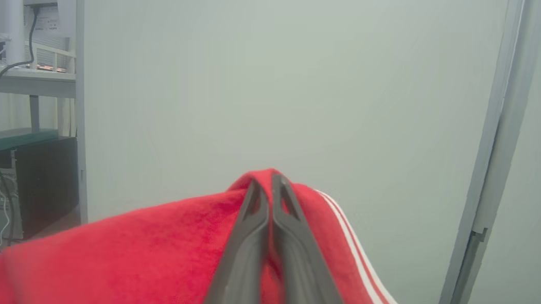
camera depth of the surface at (459, 85): 0.504 m.
estimated depth of the surface at (228, 96): 0.585 m.
the surface at (245, 122) z-depth: 0.585 m.
